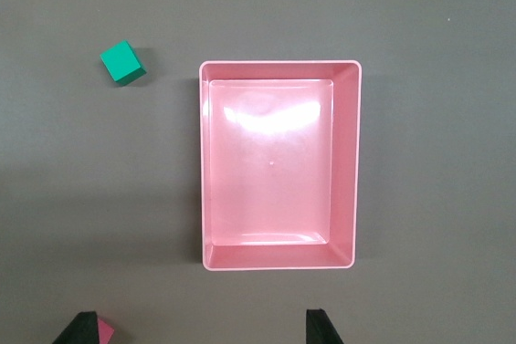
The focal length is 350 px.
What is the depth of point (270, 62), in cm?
53.3
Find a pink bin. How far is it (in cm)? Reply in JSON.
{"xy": [281, 120], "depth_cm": 62.5}
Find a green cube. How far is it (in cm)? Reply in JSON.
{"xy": [121, 61], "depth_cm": 56.6}
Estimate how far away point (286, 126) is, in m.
0.63
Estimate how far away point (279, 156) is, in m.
0.63
